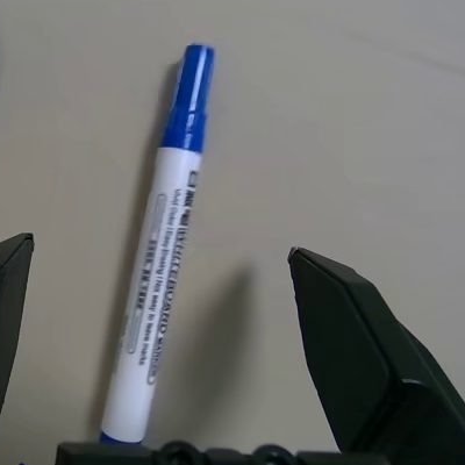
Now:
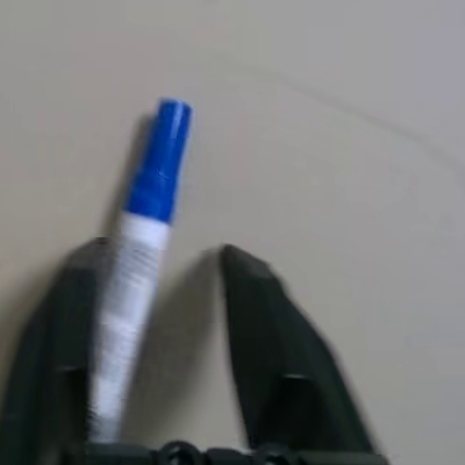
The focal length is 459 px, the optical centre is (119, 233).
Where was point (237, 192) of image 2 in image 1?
[311, 146]
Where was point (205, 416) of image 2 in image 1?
[273, 353]
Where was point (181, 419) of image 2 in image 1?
[251, 355]
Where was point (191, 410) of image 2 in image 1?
[260, 348]
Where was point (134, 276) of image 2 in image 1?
moved
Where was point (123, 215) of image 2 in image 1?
moved
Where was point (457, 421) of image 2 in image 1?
out of view
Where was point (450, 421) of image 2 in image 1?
out of view
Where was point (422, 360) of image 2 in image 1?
out of view
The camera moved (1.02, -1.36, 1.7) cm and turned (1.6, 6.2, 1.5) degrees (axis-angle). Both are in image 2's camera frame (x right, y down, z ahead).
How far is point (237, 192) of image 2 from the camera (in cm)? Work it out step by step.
Match in image 1: (311, 146)
Lens distortion: small
Corrected for the turn = (311, 146) rotated by (-1.6, -6.2, -1.5) degrees = (252, 158)
Parallax in y = 158 − 192 = -34 px
Pixels from centre = 158 − 233 = -75 px
Depth = (focal length × move down − pixels from centre × move ahead) ÷ parallax = (459 × (-1.36) − (-75) × 1.7) ÷ (-34) = (-624.24 − (-127.5)) ÷ (-34) = -496.74 ÷ (-34) = 14.6 cm
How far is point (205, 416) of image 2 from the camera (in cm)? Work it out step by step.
Match in image 1: (273, 353)
Lens distortion: small
Corrected for the turn = (273, 353) rotated by (-1.6, -6.2, -1.5) degrees = (224, 360)
Parallax in y = 360 − 416 = -56 px
Pixels from centre = 360 − 233 = 127 px
Depth = (focal length × move down − pixels from centre × move ahead) ÷ parallax = (459 × (-1.36) − 127 × 1.7) ÷ (-56) = (-624.24 − 215.9) ÷ (-56) = -840.14 ÷ (-56) = 15.0 cm
